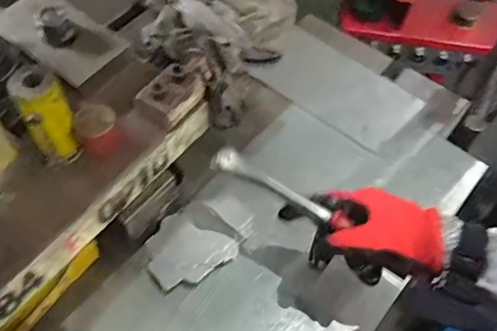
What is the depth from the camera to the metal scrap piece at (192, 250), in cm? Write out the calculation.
Edges: (150, 277), (248, 209)
True size across the line of sight ≈ 13.6 cm
Size in pixels = √((248 - 150)² + (277 - 209)²) = 119 px
Focal length ≈ 510 px
Distance = focal length × true size / size in pixels = 510 × 13.6 / 119 = 58.3 cm
